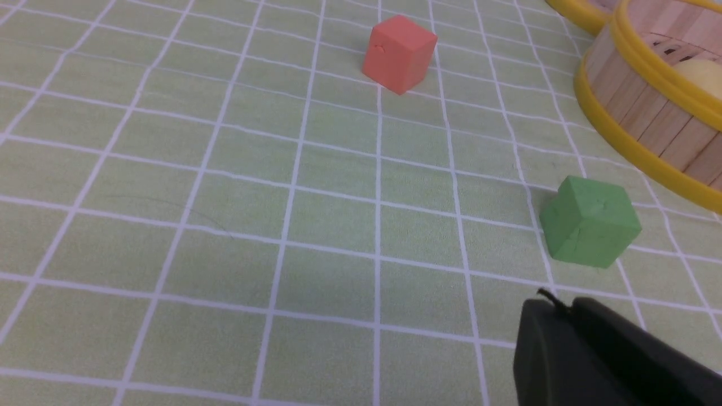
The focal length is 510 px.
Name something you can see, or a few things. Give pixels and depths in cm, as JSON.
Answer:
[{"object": "green cube", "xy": [590, 221], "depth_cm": 26.5}]

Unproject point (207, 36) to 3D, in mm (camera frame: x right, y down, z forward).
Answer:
(-108, -120, 353)

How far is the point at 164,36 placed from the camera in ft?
1.12

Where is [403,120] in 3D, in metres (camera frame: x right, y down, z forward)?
(0.026, -0.059, 0.340)

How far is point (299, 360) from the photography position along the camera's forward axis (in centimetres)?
21.2

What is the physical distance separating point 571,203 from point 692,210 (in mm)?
132

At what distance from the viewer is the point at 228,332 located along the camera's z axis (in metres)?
0.21

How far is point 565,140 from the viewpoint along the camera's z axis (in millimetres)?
370

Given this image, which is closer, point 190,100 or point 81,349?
point 81,349

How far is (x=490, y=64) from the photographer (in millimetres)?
421

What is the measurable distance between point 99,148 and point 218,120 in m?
0.07

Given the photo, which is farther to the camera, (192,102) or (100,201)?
(192,102)

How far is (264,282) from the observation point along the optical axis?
23.3 cm

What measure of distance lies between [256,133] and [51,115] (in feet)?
0.35

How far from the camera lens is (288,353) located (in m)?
0.21

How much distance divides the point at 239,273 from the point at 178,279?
0.03m

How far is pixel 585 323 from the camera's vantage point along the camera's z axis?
10.2 centimetres
